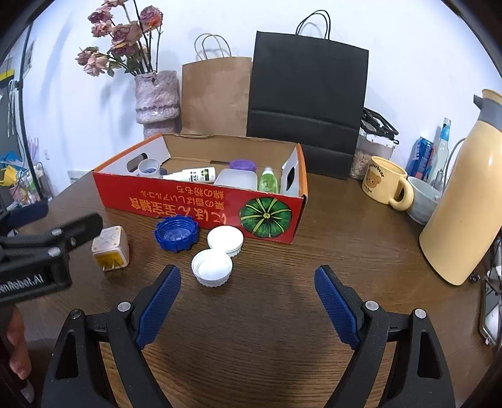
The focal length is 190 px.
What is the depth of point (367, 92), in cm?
36.7
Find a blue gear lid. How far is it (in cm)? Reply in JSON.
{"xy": [176, 234], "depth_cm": 22.9}
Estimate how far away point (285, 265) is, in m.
0.206
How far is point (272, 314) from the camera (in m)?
0.158
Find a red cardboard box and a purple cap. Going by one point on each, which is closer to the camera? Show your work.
Red cardboard box: at (270, 217), depth ≈ 21.2 cm
Purple cap: at (250, 163), depth ≈ 37.8 cm
Comparison: 21.2 < 37.8
Closer: red cardboard box
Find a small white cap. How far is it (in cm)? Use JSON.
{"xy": [225, 238], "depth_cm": 21.5}
